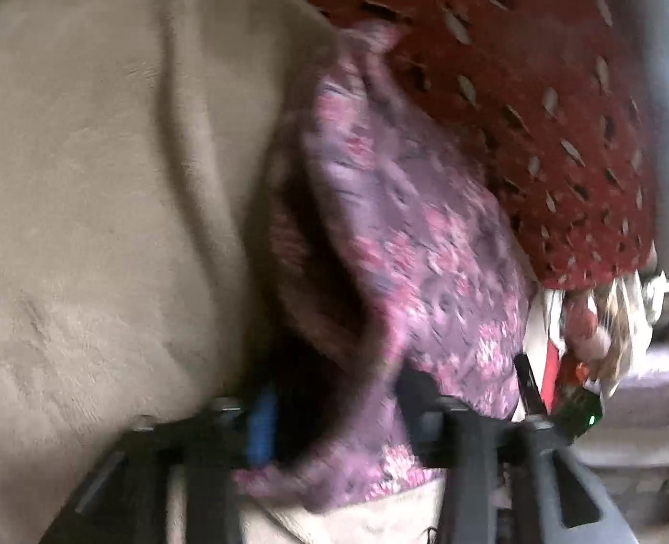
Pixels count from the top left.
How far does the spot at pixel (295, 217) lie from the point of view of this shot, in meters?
0.11 meters.
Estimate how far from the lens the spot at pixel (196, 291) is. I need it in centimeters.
10 centimeters.
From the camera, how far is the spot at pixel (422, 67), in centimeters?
24 centimeters.
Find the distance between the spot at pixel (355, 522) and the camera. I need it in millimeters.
150 millimeters.
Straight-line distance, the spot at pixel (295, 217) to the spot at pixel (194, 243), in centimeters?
4 centimeters.
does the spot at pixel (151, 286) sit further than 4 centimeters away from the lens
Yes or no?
Yes.
